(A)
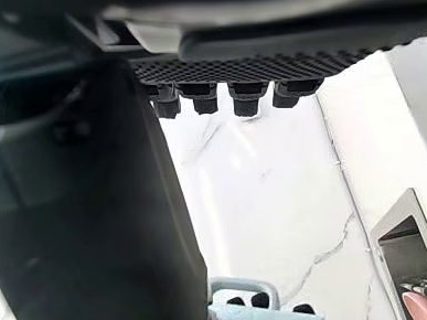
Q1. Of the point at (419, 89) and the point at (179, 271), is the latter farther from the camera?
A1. no

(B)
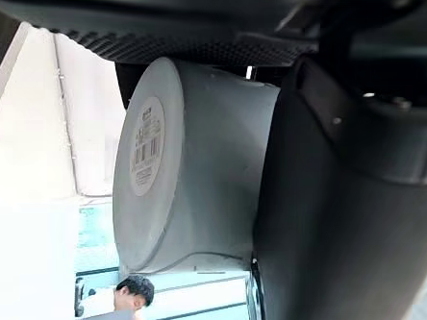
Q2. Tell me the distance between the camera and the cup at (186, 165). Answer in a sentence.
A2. The camera sees the cup at (186, 165) at a depth of 2.7 in.

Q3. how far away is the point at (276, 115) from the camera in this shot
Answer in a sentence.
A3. The depth at the point at (276, 115) is 2.5 in.

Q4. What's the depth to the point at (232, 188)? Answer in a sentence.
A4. Relative to the camera, the point at (232, 188) sits at a depth of 2.9 in.

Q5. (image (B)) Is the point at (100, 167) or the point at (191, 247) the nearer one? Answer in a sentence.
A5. The nearer to the camera, of the point at (100, 167) and the point at (191, 247), is the point at (191, 247).

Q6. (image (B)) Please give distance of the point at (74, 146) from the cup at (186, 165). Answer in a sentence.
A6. The distance from the point at (74, 146) to the cup at (186, 165) is 33.5 in.

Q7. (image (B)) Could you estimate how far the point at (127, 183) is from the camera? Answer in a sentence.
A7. From the look of it, the point at (127, 183) is 3.8 in from the camera.

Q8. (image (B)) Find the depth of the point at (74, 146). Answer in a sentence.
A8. The point at (74, 146) is at a depth of 32.3 in.

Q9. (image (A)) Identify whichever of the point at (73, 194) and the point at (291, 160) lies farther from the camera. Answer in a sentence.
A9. Between the point at (73, 194) and the point at (291, 160), the object deeper in the scene is the point at (291, 160).

